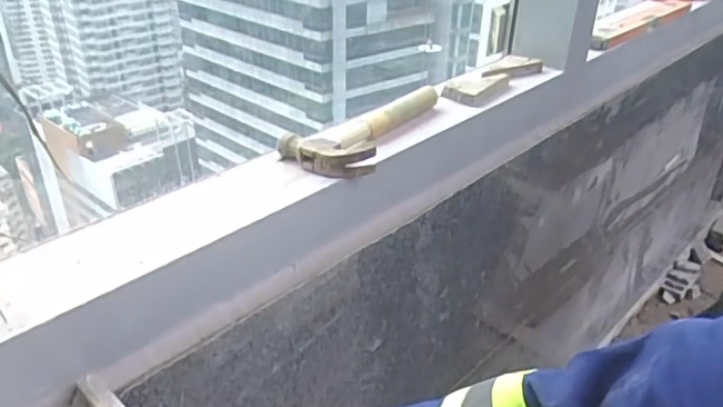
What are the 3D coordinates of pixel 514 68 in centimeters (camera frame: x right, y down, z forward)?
(25.3, -22.2, 103.5)

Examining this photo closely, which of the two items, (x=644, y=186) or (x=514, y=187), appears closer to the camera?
(x=514, y=187)

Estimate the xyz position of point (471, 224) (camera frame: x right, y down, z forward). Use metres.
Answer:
(0.162, 0.031, 0.918)

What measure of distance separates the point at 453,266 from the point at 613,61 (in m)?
0.567

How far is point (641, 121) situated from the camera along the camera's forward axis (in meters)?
1.282

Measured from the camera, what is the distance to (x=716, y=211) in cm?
227.3

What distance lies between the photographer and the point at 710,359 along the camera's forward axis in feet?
0.734

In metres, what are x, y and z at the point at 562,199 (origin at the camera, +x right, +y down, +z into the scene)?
(0.361, -0.006, 1.122)

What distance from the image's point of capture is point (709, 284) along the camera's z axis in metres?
2.087

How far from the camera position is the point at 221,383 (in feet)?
2.074

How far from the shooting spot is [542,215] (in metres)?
1.091

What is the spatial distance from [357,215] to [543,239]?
0.493 metres

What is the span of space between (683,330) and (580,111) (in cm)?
96.2

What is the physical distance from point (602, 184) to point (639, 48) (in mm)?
278

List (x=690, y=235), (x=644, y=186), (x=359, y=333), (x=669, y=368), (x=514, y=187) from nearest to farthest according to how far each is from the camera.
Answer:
1. (x=669, y=368)
2. (x=359, y=333)
3. (x=514, y=187)
4. (x=644, y=186)
5. (x=690, y=235)

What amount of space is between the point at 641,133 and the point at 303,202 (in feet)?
2.987

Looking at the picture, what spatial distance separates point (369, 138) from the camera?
807mm

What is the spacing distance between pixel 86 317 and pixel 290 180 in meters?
0.274

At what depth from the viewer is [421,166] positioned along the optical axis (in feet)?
2.801

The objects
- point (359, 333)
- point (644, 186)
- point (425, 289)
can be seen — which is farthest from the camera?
point (644, 186)

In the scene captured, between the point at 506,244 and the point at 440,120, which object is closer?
the point at 440,120

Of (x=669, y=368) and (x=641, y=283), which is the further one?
(x=641, y=283)

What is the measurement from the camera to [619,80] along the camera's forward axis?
124.8 cm
